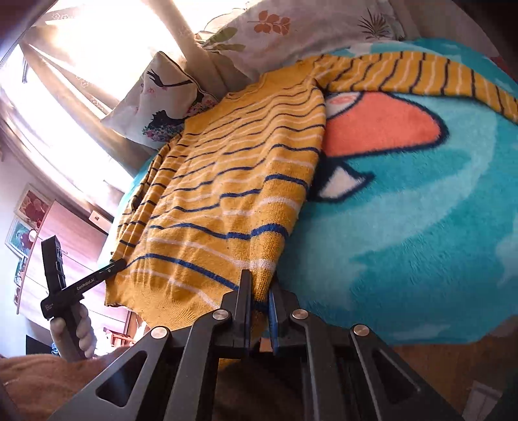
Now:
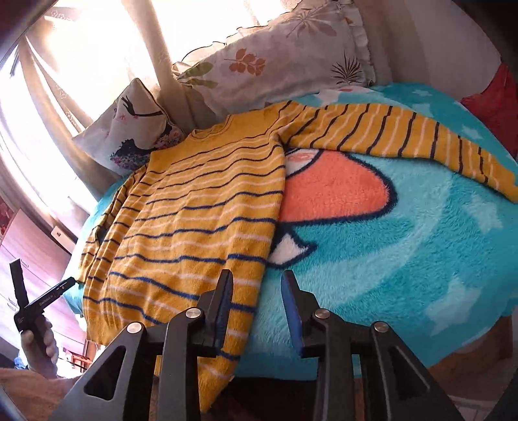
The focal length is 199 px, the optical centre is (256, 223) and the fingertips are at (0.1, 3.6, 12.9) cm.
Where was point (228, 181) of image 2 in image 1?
[267, 125]
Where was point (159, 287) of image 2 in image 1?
[198, 229]
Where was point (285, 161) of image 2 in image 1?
[325, 102]
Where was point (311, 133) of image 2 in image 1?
[350, 78]
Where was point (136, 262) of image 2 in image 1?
[175, 213]
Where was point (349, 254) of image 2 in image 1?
[411, 183]
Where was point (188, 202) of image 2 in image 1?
[227, 149]
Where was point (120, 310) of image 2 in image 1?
[151, 263]
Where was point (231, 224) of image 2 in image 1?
[274, 159]
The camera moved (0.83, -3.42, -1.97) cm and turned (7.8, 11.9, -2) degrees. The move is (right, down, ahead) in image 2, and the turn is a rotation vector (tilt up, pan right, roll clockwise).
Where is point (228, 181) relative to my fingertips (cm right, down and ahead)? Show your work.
In image 1: (267, 125)
Lens distortion: too large to triangulate
Depth by eye ≈ 27.7 cm
Right of the camera = (x - centre x) * depth / focal length = (228 - 256) * 27.7 / 199 = -3.9 cm
Down from the camera = (y - centre y) * depth / focal length = (181 - 223) * 27.7 / 199 = -5.8 cm
From the fingertips = (right, down, depth) - fingertips = (-3.9, -5.8, 27.7) - (0.1, 3.6, 12.9) = (-4.0, -9.4, 14.8) cm
Between the fingers? no
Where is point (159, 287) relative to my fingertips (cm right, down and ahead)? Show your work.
In image 1: (198, 229)
Lens distortion: too large to triangulate
Depth by eye ≈ 19.5 cm
Right of the camera ≈ -10.7 cm
Down from the camera ≈ 7.1 cm
From the fingertips = (right, down, depth) - fingertips = (-10.7, 7.1, 19.5) - (0.1, 3.6, 12.9) = (-10.8, 3.5, 6.6) cm
Between the fingers? no
